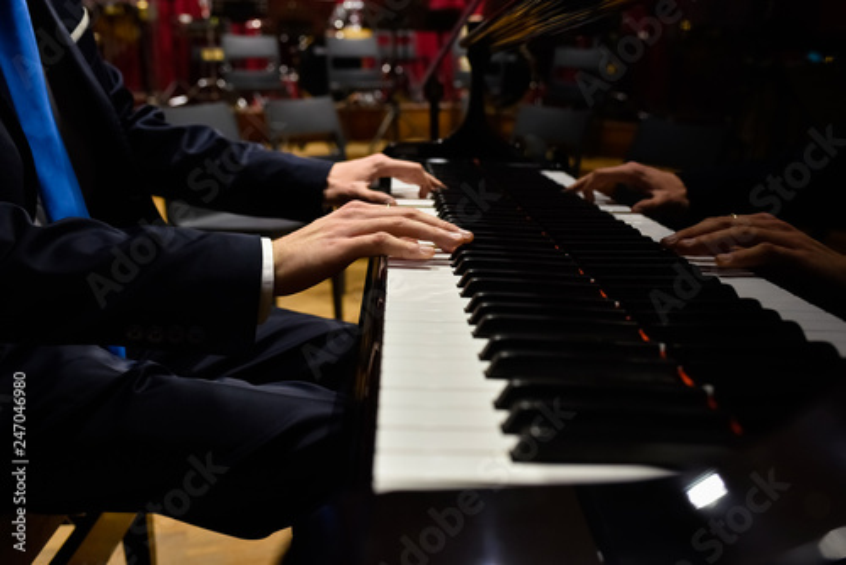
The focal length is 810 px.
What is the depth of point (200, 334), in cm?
44.1
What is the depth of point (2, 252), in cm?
42.0
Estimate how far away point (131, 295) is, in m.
0.432
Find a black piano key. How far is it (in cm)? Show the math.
Location: (630, 449)
Edges: (511, 450), (738, 442)
Apparent size = √((738 - 511)² + (450 - 442)²) = 227 px
Real size ≈ 9.5 cm
Depth = focal length × real size / apparent size = 810 × 9.5 / 227 = 33.9 cm
